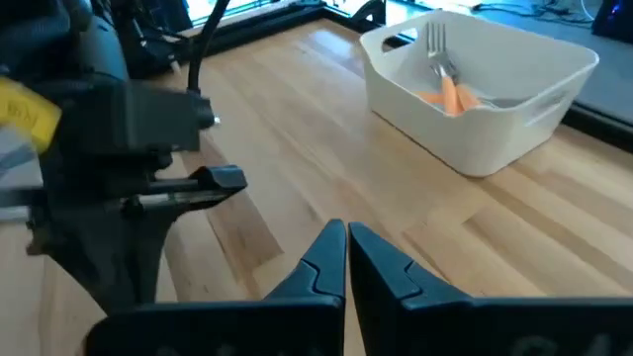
Is the spot at pixel (x=595, y=338) more remote from the camera than the spot at pixel (x=23, y=53)? -> nope
Let me know the depth of the spot at pixel (x=517, y=113). (in cm) Leave out the unit. -> 24.4
Please verify whether the lens is less than 7 cm from the spot at pixel (x=56, y=158). -> nope
What's the range from the camera to the spot at pixel (x=604, y=155) (cm)? Leave out the unit. -> 30.1
